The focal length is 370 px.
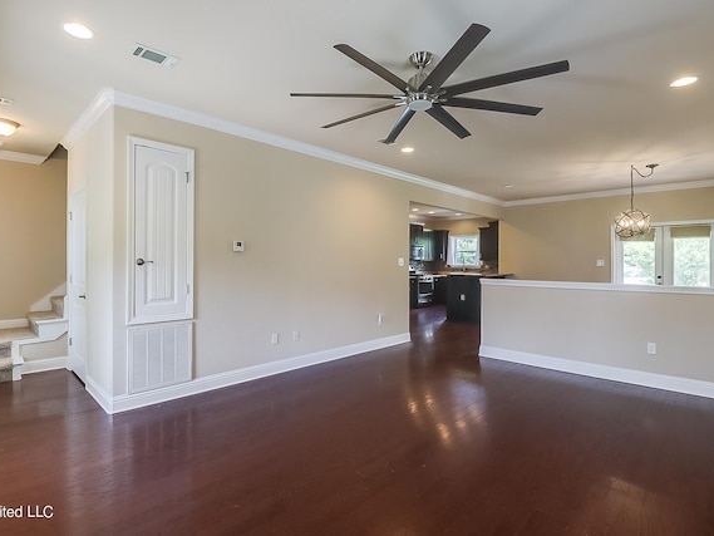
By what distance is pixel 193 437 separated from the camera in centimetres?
280

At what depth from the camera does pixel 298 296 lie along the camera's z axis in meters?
4.59

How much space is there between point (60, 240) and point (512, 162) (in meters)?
6.67

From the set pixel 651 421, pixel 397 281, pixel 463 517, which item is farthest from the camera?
pixel 397 281

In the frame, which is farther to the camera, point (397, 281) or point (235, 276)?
point (397, 281)

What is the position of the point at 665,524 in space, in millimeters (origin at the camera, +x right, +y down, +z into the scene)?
(1610, 1339, 1994)

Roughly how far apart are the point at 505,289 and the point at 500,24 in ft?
12.0

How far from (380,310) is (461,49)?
4.19 meters

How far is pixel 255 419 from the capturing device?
3.13m

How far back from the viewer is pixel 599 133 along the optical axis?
4218 mm

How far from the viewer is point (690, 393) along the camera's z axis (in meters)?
3.95

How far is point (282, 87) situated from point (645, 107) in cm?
328

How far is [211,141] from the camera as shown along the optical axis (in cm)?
378

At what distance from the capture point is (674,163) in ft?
18.2

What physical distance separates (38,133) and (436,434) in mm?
5224

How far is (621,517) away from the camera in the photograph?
79.8 inches

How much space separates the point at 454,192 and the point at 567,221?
2780mm

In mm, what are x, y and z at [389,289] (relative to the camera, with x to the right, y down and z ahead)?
(504, 336, 5852)

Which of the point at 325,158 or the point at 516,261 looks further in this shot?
the point at 516,261

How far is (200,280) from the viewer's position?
3710 mm

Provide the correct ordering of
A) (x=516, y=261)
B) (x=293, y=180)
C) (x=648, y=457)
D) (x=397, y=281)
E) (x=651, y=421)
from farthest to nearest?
(x=516, y=261), (x=397, y=281), (x=293, y=180), (x=651, y=421), (x=648, y=457)

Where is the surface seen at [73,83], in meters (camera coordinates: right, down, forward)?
(-2.30, -1.50, 2.93)

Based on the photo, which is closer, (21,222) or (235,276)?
(235,276)
